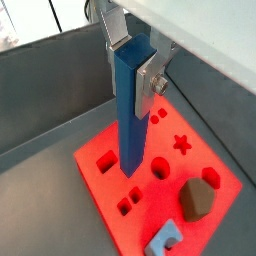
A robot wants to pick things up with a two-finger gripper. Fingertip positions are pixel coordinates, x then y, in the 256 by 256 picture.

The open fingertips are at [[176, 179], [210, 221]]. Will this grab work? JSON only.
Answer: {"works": true}

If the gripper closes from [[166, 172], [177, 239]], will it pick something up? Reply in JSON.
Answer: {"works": false, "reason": "misses"}

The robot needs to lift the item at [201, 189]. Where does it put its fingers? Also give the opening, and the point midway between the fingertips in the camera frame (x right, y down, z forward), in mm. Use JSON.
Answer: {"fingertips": [[180, 178], [209, 224]], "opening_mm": 65, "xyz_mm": [111, 88, 251]}

